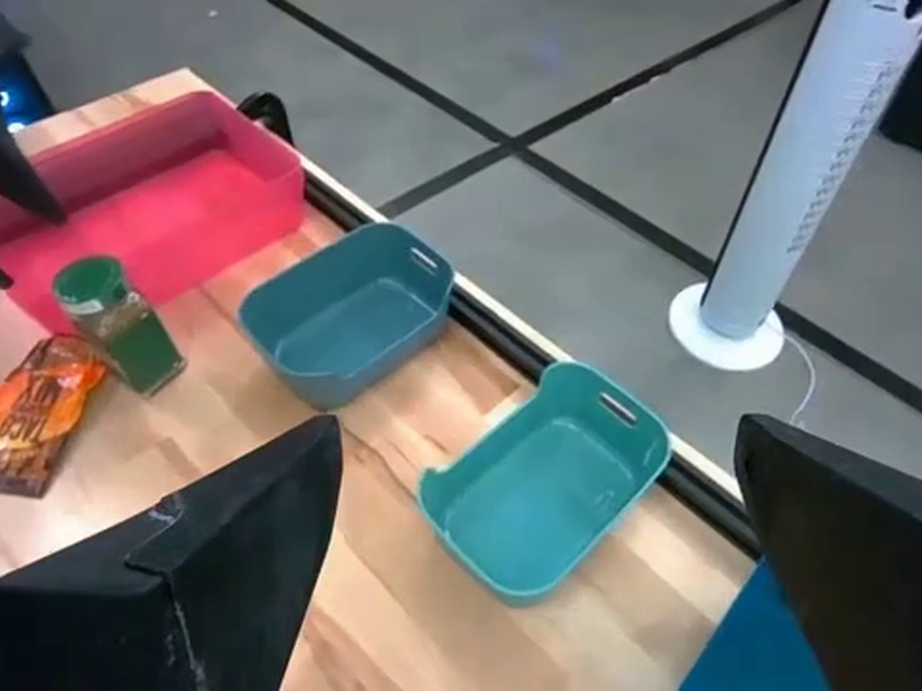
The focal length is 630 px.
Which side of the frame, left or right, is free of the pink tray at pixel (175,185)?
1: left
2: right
2
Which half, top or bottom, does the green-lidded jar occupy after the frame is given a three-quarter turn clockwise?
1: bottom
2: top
1
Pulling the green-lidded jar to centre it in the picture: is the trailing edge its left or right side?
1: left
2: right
1
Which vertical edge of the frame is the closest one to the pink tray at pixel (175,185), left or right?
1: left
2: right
1
